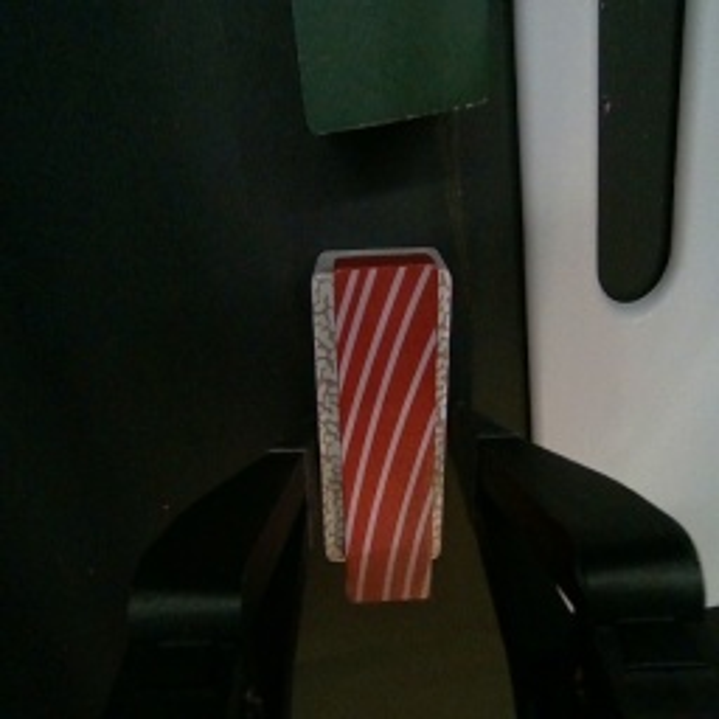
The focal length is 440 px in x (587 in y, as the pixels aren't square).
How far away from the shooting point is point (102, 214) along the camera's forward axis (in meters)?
0.136

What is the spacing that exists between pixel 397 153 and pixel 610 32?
65 mm

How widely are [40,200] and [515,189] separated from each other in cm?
14.7

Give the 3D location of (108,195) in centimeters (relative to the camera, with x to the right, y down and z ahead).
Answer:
(-7.8, -3.9, 13.5)

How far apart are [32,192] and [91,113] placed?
0.028 metres

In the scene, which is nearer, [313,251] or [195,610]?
[195,610]

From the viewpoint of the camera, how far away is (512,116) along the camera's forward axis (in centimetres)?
12.9

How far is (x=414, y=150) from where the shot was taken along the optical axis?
5.15 inches

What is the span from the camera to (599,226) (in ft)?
0.449

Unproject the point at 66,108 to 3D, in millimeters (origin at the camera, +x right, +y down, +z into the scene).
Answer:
(-87, -56, 128)

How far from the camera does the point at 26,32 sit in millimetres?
123

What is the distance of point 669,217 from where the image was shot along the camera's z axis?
0.136 m

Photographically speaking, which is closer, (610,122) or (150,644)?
(150,644)

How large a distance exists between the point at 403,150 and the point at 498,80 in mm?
31

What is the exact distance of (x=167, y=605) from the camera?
0.230ft

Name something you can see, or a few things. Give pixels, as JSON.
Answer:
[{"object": "salmon sushi", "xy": [388, 425]}, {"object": "cutting board", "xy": [577, 256]}, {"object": "black table", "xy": [169, 256]}]

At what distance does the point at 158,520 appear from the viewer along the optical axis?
0.546 feet
